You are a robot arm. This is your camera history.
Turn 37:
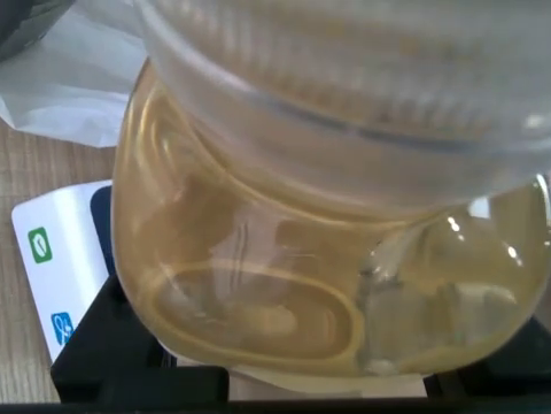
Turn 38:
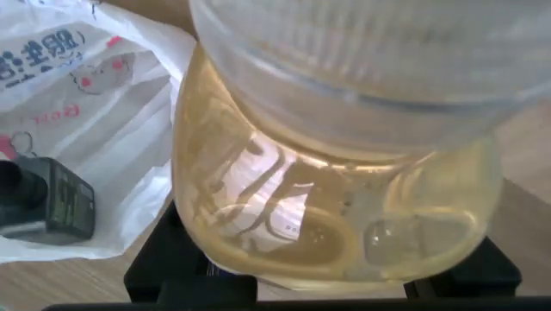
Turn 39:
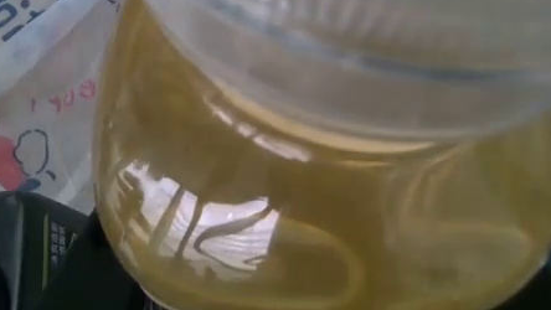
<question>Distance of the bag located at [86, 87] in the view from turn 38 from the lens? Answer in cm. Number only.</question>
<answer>35.7</answer>
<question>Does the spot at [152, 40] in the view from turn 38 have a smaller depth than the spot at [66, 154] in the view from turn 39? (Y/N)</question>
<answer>N</answer>
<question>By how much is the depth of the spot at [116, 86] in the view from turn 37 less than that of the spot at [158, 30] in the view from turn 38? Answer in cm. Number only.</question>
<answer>4.5</answer>
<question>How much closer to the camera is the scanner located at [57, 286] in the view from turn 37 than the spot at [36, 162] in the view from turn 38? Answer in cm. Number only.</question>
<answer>4.8</answer>
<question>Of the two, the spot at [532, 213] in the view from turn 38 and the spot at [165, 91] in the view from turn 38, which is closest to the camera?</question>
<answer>spot at [165, 91] in the view from turn 38</answer>
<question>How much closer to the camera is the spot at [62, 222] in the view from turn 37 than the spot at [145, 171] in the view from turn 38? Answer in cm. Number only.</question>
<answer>15.6</answer>
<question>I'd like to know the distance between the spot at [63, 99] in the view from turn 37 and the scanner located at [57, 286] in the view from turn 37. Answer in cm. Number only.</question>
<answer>10.6</answer>
